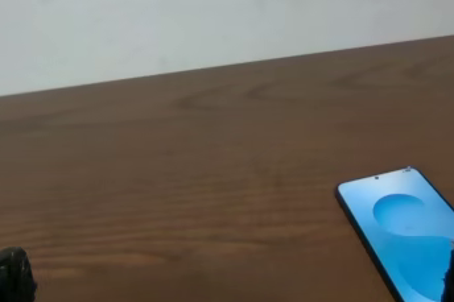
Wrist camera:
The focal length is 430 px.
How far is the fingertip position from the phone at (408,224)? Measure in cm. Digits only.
25.0

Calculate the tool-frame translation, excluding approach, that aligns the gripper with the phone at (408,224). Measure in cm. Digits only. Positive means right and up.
11.9, -13.0

